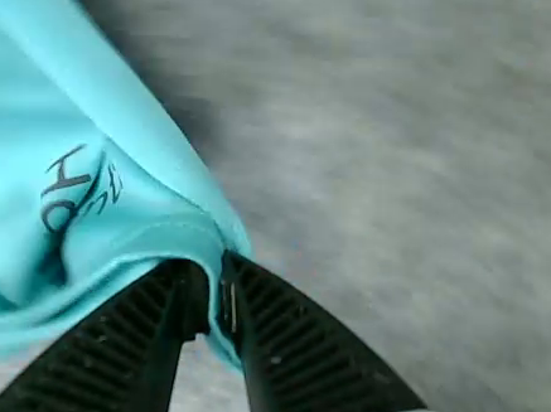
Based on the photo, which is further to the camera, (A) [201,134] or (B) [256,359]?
(A) [201,134]

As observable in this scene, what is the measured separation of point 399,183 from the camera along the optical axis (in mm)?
237

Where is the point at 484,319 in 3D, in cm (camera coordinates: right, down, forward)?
(8.6, 4.6, 24.7)

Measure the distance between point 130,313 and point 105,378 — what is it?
1.7 centimetres

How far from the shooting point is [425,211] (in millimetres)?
239

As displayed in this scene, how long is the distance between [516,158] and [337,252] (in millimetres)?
81

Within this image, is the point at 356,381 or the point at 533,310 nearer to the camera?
the point at 356,381

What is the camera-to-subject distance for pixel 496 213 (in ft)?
0.789

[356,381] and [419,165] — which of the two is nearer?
[356,381]

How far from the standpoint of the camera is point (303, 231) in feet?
0.784

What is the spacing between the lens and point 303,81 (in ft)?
0.756

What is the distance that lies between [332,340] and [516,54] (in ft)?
0.581

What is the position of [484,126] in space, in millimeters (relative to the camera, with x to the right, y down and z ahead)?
(83, -32, 235)

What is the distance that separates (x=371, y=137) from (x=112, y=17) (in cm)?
11.5

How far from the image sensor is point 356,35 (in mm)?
229

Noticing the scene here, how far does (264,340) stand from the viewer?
0.101 m

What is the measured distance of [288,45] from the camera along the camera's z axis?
0.228m

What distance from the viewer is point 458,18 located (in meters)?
0.229

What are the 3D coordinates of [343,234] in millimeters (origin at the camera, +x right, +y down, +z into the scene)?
(28, 12, 240)

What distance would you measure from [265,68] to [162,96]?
0.043 meters
